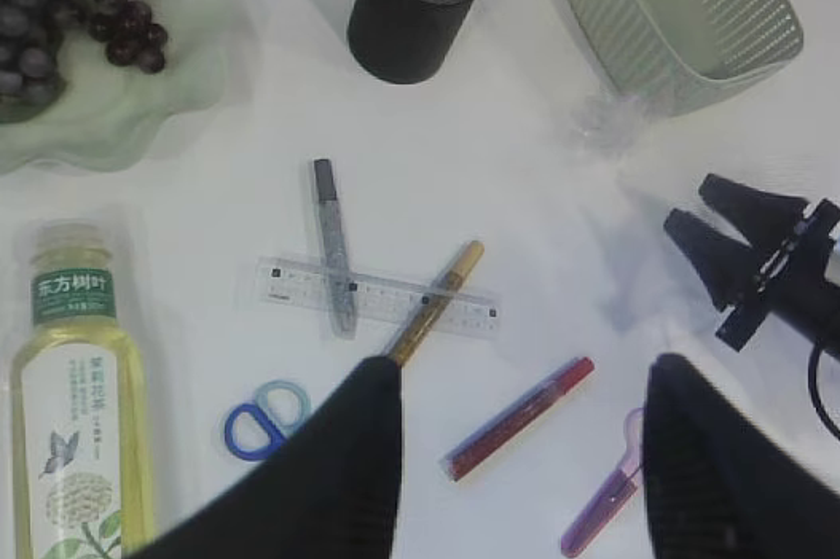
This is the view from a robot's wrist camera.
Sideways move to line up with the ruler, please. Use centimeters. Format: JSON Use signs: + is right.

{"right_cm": -15}

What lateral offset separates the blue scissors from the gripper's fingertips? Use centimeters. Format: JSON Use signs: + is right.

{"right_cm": -16}

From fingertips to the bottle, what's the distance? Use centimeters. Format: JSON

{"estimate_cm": 36}

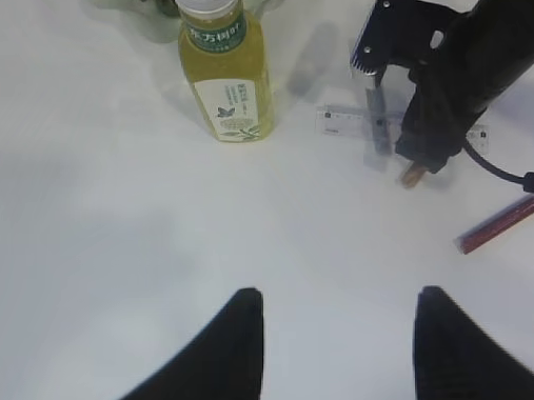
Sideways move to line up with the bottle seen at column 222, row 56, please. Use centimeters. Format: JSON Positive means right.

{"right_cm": -8}

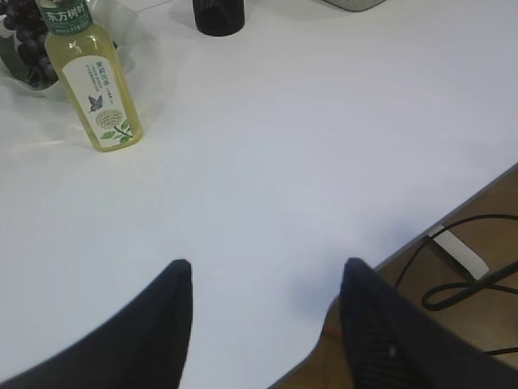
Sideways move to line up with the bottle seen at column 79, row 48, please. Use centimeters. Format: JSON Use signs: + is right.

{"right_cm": -17}

